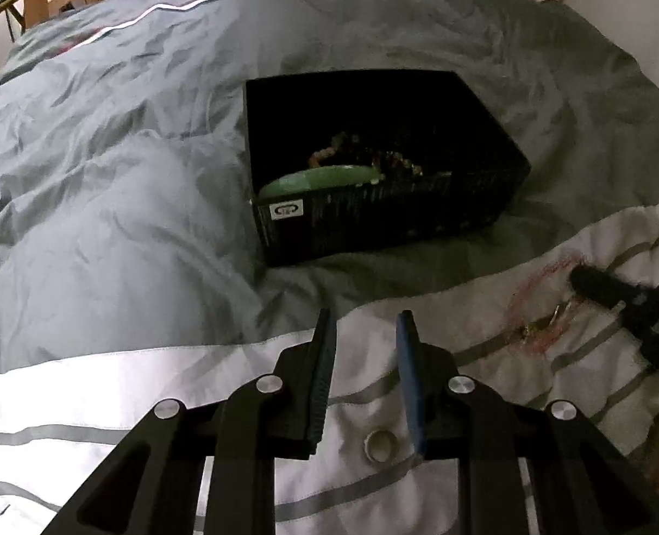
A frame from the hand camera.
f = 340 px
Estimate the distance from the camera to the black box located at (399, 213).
The range from the camera to the black box located at (399, 213) is 188 millimeters.
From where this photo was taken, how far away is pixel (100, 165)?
Measured from the camera, pixel (100, 165) is 212 millimeters away.
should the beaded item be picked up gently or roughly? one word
gently
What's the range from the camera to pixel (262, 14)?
Relative to the camera, pixel (262, 14) sits at a depth of 336 millimeters.
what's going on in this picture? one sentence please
a black two-fingered gripper is over a bed with grey and striped white fabric, where an open black box holds a green curved item and some beads, with a small round object and a reddish bracelet-like loop lying nearby.
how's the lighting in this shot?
fairly dim, with dark shadows inside the box
